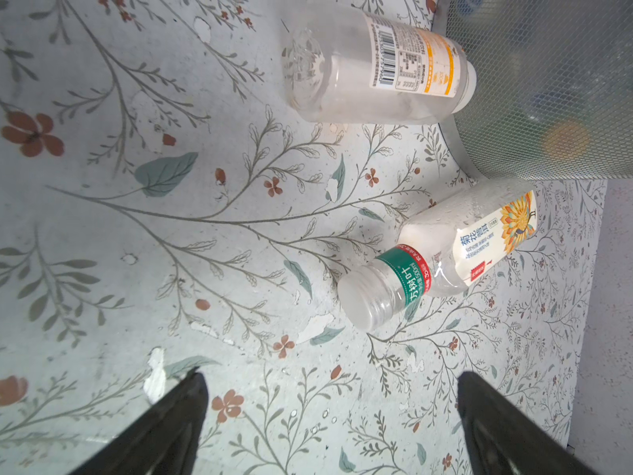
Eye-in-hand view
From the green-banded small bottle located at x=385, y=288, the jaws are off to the left as seen in the photo.
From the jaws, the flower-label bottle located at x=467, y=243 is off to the right as seen in the photo.
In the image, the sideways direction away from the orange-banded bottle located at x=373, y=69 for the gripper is left.
